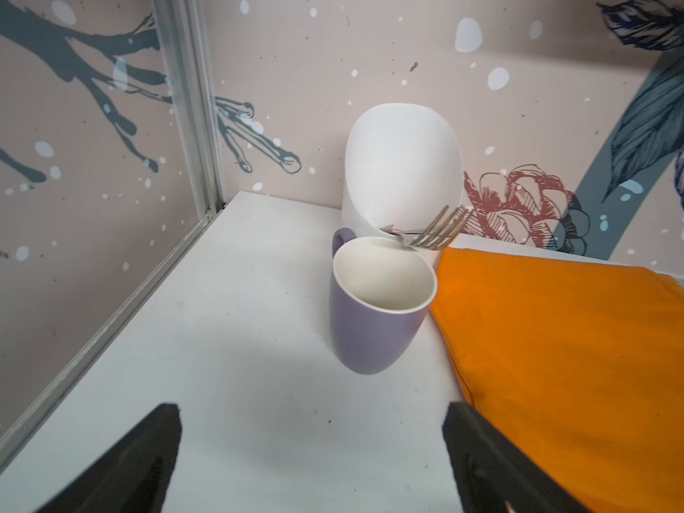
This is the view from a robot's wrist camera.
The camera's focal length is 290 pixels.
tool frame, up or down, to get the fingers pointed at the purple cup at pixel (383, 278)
Down

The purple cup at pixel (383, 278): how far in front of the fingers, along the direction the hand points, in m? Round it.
Roughly 0.17 meters

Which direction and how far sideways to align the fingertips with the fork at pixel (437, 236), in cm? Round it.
Right by 9 centimeters

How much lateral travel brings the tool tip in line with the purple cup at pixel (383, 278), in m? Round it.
Right by 0.06 meters

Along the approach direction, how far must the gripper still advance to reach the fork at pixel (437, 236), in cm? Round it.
Roughly 12 centimeters

